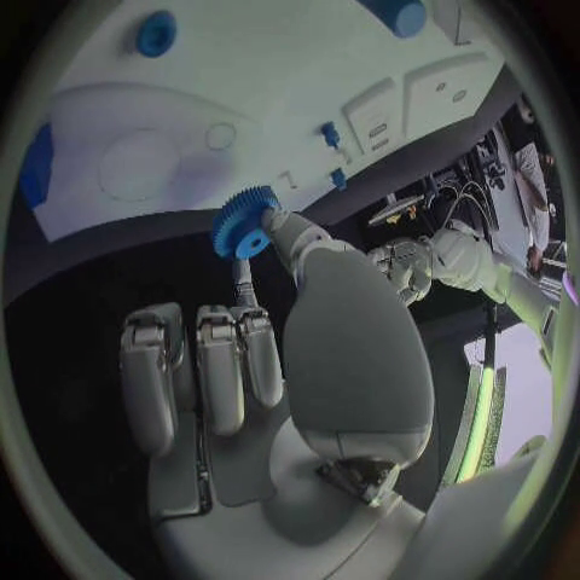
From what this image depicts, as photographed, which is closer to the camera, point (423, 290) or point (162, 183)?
point (162, 183)

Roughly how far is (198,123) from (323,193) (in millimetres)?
269

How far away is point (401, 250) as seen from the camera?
260 mm

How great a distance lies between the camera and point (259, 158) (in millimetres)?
140

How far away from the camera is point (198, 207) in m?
0.17

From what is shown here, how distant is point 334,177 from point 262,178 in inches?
4.92

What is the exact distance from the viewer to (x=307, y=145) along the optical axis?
0.15m

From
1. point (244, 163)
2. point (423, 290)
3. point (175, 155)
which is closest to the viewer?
point (175, 155)

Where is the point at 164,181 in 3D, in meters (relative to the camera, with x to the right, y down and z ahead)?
(-0.102, -0.073, 0.103)

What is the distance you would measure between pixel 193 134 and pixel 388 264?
13.05 inches

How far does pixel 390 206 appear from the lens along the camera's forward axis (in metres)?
1.26

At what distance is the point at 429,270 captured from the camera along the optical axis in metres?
0.23

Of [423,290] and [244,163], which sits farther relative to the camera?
[423,290]

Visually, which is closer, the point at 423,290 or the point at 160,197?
the point at 160,197

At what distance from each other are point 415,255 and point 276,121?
0.29 m

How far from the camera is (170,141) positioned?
7.6cm

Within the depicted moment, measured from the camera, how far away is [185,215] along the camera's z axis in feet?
0.55

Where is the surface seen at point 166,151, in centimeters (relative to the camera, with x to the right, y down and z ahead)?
(-8.4, -7.8, 8.0)

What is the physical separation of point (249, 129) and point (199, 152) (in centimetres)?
4.1

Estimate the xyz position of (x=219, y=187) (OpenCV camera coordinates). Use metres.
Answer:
(-0.071, -0.088, 0.153)

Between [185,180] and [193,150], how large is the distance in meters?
0.03

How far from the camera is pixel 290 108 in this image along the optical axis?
0.314 feet

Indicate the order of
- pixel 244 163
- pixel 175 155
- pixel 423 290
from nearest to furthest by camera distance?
pixel 175 155 → pixel 244 163 → pixel 423 290
